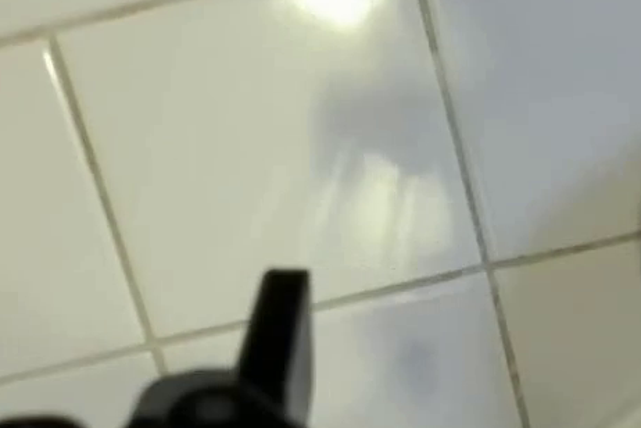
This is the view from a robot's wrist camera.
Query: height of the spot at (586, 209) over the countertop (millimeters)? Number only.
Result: 0
